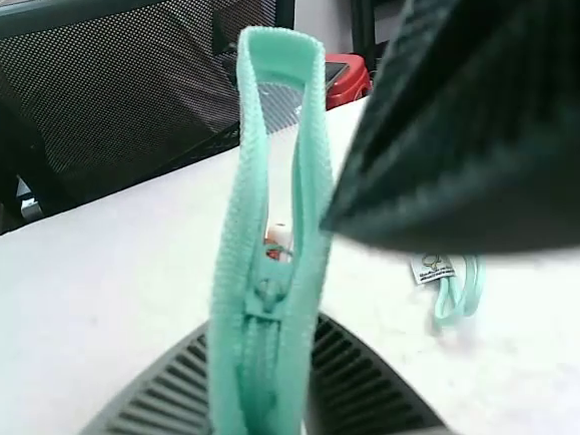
[request] Under 5.4 cm from the camera, point column 258, row 387?
[reply] no
[request] Not the pixel distance, the real one: how far is point column 343, row 248 from point column 258, row 387? Give it in cm. No need to be exact. Digits only.
[reply] 23
[request] Can you tell me whether point column 249, row 396 or point column 343, row 248 is closer to the camera?
[reply] point column 249, row 396
[request] Is point column 423, row 379 located more distant from the camera compared to point column 419, row 269?
[reply] no
[request] How far from the camera would you say point column 442, row 311 is? Give it in cm. No need to be exact. Digits only.
[reply] 28
[request] Could you estimate how far point column 567, row 260 is from the camera? Give it in cm. No need to be exact. Digits only.
[reply] 29
[request] Can you measure point column 249, row 396 to point column 567, row 260? Give it in cm. No need to be exact. Digits only.
[reply] 27
